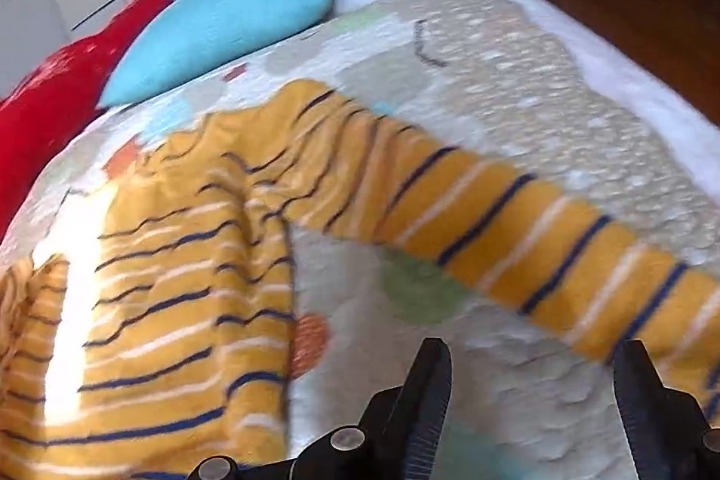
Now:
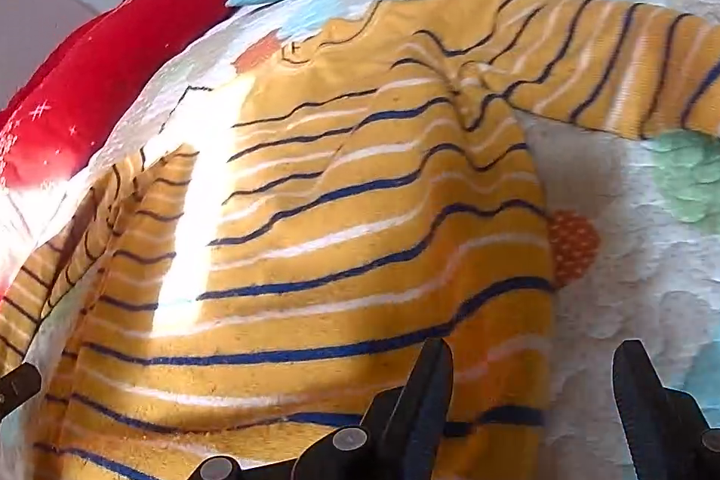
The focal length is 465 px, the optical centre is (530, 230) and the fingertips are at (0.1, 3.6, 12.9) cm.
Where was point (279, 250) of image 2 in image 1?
[127, 351]
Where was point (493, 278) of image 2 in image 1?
[240, 372]
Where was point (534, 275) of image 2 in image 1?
[266, 369]
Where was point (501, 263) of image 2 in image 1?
[247, 361]
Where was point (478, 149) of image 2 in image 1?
[256, 263]
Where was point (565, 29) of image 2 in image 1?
[331, 144]
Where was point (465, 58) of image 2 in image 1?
[261, 175]
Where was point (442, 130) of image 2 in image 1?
[226, 251]
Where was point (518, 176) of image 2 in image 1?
[274, 288]
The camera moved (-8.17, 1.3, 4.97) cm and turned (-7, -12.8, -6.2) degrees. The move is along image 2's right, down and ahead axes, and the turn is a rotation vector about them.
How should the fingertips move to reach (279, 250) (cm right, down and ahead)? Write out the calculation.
In image 1: (127, 351)
Lens distortion: too large to triangulate
Estimated depth ~ 21.5 cm
Right of the camera ~ -13.0 cm
Down from the camera ~ 1.1 cm
From the fingertips = (right, down, depth) - fingertips = (-13.0, 1.1, 21.5) - (0.1, 3.6, 12.9) = (-13.1, -2.5, 8.6) cm
Between the fingers? no
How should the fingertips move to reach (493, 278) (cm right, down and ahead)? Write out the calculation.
In image 1: (240, 372)
Lens distortion: too large to triangulate
Estimated depth ~ 15.6 cm
Right of the camera = (x - centre x) * depth / focal length = (493 - 530) * 15.6 / 465 = -1.2 cm
Down from the camera = (y - centre y) * depth / focal length = (278 - 230) * 15.6 / 465 = 1.6 cm
From the fingertips = (right, down, depth) - fingertips = (-1.2, 1.6, 15.6) - (0.1, 3.6, 12.9) = (-1.3, -2.0, 2.7) cm
Between the fingers? no
